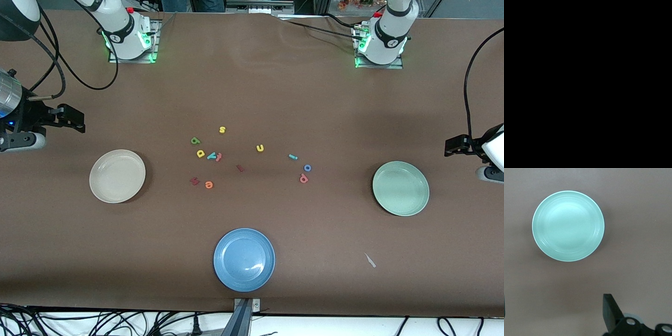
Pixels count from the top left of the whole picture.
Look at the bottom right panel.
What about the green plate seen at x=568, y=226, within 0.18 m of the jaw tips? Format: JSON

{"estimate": false}

